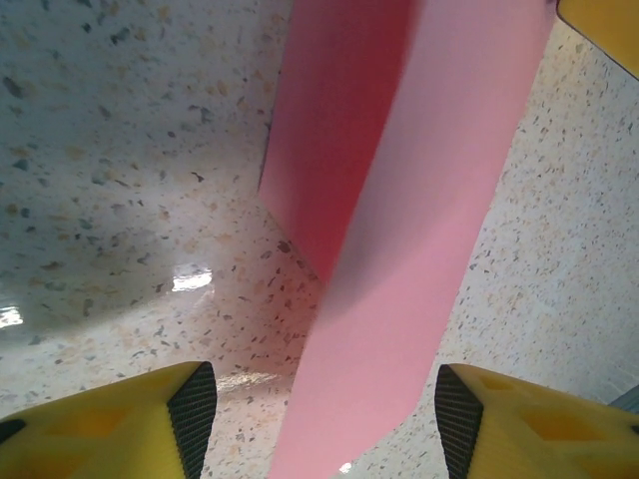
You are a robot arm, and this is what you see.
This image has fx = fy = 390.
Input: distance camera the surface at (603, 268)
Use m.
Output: 0.250 metres
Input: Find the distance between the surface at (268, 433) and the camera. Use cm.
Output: 15.3 centimetres
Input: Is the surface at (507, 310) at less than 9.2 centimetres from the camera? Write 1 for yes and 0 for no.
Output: 0
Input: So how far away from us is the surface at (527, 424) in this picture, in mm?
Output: 66 millimetres
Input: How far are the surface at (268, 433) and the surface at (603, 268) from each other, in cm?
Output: 23.5 centimetres
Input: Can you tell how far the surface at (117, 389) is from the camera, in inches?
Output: 2.9 inches
